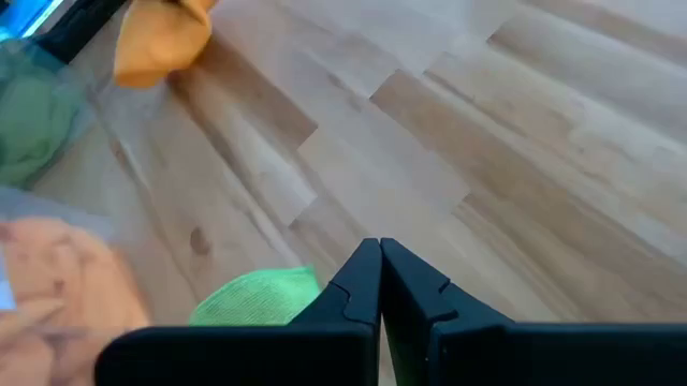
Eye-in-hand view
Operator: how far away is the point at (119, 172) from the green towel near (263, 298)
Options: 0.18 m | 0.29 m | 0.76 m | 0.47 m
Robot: 0.29 m
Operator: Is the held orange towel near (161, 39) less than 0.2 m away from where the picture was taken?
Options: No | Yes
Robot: No
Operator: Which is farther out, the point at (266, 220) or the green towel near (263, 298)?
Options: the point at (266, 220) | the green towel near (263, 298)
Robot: the point at (266, 220)
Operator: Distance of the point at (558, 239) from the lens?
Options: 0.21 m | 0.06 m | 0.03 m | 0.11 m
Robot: 0.21 m
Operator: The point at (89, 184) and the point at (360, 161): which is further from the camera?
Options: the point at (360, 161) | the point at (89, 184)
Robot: the point at (89, 184)
